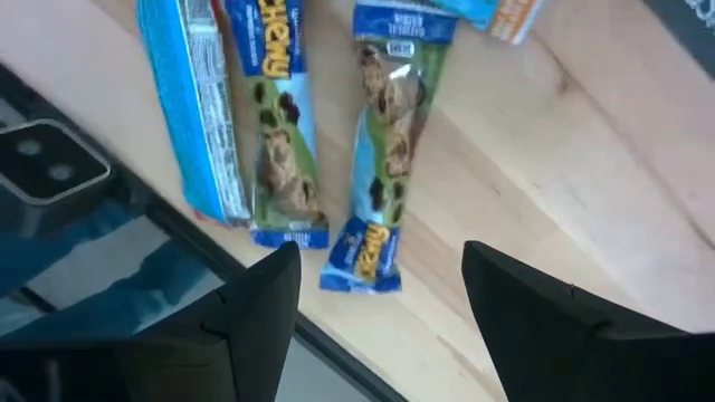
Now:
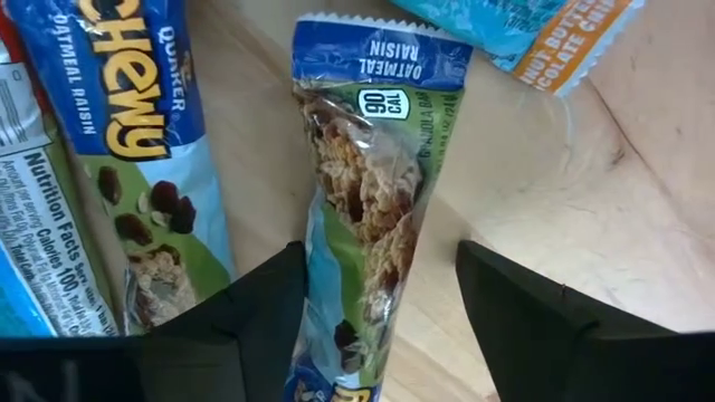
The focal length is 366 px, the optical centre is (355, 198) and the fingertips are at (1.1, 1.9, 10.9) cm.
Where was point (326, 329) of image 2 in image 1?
[364, 187]
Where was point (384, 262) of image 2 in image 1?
[397, 137]
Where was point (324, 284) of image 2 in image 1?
[364, 160]
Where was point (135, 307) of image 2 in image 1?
[262, 171]
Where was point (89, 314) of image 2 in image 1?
[233, 182]
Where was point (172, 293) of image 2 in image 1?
[284, 160]
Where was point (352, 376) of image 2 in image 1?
[378, 215]
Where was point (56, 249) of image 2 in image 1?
[224, 137]
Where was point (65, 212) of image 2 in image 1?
[229, 118]
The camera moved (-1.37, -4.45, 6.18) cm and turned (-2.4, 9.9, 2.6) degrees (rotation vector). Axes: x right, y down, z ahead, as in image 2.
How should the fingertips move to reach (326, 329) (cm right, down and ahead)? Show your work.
Same point in image 1: (364, 187)
Lens distortion: small
Corrected for the turn = (364, 187) rotated by (2.4, -9.9, -2.6) degrees = (299, 172)
Disparity in y = 172 - 329 = -157 px
Pixels from centre = 172 - 198 = -26 px
Depth = (focal length * move down - pixels from centre * move ahead) / disparity = (366 * (-4.45) - (-26) * 6.18) / (-157) = (-1628.7 - (-160.68)) / (-157) = -1468.02 / (-157) = 9.4 cm
Right of the camera = (x - centre x) * depth / focal length = (326 - 355) * 9.4 / 366 = -0.7 cm
Down from the camera = (y - centre y) * depth / focal length = (329 - 198) * 9.4 / 366 = 3.4 cm
From the fingertips = (right, down, depth) - fingertips = (-0.7, 3.4, 9.4) - (1.1, 1.9, 10.9) = (-1.8, 1.5, -1.5) cm
If I closed now, would that point be between the fingertips? yes
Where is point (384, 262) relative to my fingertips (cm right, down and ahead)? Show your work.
Same point in image 1: (397, 137)
Lens distortion: small
Corrected for the turn = (397, 137) rotated by (2.4, -9.9, -2.6) degrees = (330, 121)
Disparity in y = 121 - 262 = -141 px
Pixels from centre = 121 - 198 = -77 px
Depth = (focal length * move down - pixels from centre * move ahead) / disparity = (366 * (-4.45) - (-77) * 6.18) / (-141) = (-1628.7 - (-475.86)) / (-141) = -1152.84 / (-141) = 8.2 cm
Right of the camera = (x - centre x) * depth / focal length = (384 - 355) * 8.2 / 366 = 0.6 cm
Down from the camera = (y - centre y) * depth / focal length = (262 - 198) * 8.2 / 366 = 1.4 cm
From the fingertips = (right, down, depth) - fingertips = (0.6, 1.4, 8.2) - (1.1, 1.9, 10.9) = (-0.5, -0.5, -2.7) cm
If I closed now, would that point be between the fingertips? maybe
